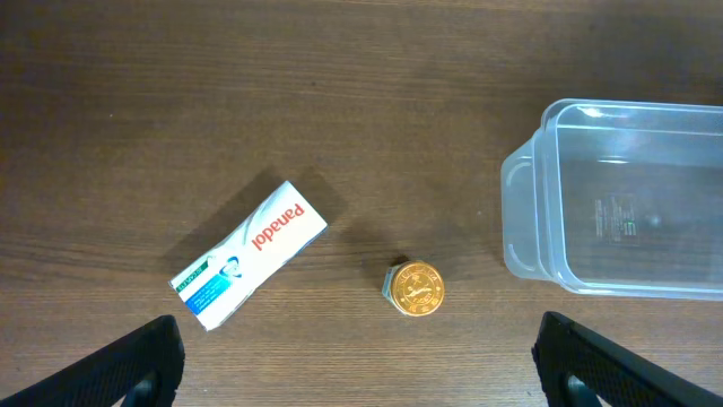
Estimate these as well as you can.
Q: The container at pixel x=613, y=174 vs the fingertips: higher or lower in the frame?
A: In the frame, the container at pixel x=613, y=174 appears higher than the fingertips.
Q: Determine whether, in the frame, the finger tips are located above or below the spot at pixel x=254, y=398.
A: The finger tips appear above the spot at pixel x=254, y=398 in the frame.
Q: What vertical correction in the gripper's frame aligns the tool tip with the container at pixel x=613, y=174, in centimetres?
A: In the gripper frame, the vertical correction needed to align with the container at pixel x=613, y=174 is 5.6cm down.
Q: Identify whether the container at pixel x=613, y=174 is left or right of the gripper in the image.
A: With respect to the fingers, the container at pixel x=613, y=174 is located on the right.
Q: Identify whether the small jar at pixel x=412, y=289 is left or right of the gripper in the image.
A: With respect to the fingers, the small jar at pixel x=412, y=289 is located on the right.
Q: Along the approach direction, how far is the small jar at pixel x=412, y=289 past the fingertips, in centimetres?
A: Counting only the direction the gripper points, the small jar at pixel x=412, y=289 is ahead of the jaw tips by 14.3cm.
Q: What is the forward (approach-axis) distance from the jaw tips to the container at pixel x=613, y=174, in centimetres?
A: Along the gripper's pointing direction, the container at pixel x=613, y=174 lies ahead of the fingertips by 25.7cm.
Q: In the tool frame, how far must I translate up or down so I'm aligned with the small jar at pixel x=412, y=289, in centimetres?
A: The up/down move of the end effector in its own frame that lines it up with the small jar at pixel x=412, y=289 is 10.2cm down.
